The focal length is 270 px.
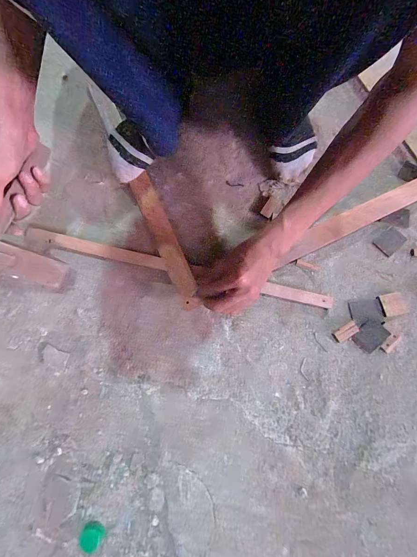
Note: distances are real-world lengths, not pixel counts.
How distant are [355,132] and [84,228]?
447 mm

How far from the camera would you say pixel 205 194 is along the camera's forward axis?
478 millimetres

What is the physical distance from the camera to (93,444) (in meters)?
0.457

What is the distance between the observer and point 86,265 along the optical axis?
1.543ft

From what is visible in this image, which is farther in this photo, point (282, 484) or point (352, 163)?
point (282, 484)

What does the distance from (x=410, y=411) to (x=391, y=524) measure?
146 mm

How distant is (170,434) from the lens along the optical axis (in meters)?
0.436

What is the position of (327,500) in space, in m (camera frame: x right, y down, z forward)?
(0.169, 0.305, 0.411)

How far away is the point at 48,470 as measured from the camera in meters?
0.460

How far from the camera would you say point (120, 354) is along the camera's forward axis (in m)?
0.461

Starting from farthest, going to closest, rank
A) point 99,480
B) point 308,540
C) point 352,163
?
point 99,480 → point 308,540 → point 352,163

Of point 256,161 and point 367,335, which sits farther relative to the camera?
point 256,161

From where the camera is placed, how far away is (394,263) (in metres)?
0.438

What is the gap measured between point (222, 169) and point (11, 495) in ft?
1.999

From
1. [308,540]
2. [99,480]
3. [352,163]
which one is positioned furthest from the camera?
[99,480]

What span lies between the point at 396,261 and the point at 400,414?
232 mm

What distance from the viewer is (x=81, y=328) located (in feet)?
1.541

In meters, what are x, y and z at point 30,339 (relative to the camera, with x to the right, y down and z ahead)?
(-0.284, 0.091, 0.468)

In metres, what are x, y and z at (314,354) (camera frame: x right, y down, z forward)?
(0.172, 0.116, 0.437)

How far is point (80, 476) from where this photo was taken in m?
0.456

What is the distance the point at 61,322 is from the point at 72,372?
8.0 centimetres

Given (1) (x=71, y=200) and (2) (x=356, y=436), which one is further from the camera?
(1) (x=71, y=200)

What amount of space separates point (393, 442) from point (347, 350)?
13.3 centimetres
